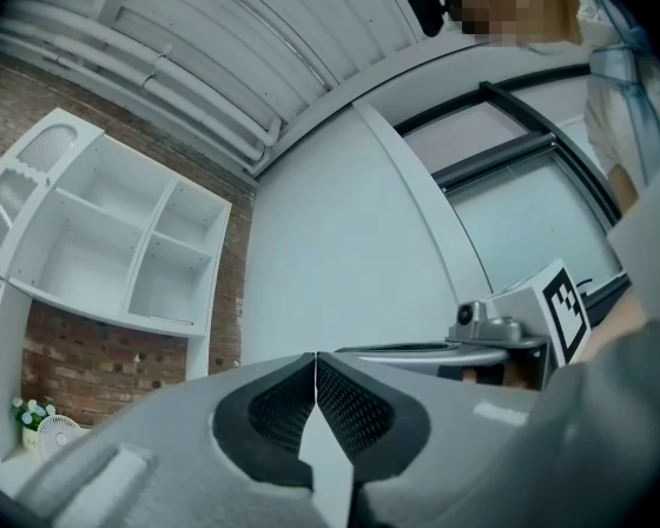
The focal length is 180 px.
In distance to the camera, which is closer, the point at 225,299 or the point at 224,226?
the point at 224,226

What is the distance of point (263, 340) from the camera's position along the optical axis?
2.745 feet

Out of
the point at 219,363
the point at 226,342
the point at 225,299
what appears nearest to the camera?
the point at 219,363

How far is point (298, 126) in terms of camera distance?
121.6 centimetres

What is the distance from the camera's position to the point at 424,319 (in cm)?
49.2

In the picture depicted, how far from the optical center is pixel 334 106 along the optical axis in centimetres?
111.6

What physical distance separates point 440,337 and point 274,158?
1706mm

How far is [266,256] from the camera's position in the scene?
104.6 cm

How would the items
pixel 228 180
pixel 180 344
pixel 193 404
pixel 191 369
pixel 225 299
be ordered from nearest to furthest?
pixel 193 404, pixel 191 369, pixel 180 344, pixel 225 299, pixel 228 180

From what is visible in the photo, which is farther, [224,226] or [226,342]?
[226,342]

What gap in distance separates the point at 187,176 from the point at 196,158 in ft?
0.712

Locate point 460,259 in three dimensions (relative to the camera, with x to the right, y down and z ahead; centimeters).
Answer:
(38.5, -1.3, 46.5)

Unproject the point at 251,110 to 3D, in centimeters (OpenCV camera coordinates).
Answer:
(-65.1, -132.4, 116.0)

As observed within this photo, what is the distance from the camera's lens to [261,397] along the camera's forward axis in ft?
0.186

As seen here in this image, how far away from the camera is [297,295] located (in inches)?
31.82

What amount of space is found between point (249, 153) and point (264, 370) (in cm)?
149.6

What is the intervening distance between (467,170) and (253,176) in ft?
5.526

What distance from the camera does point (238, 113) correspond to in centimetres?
87.7

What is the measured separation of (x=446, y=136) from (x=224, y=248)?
1699mm

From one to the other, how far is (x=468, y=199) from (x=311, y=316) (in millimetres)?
1039

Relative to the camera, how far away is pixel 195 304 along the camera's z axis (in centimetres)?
65.0

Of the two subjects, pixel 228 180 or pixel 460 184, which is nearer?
pixel 460 184

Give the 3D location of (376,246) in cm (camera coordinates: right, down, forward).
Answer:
(17.7, -6.5, 66.5)
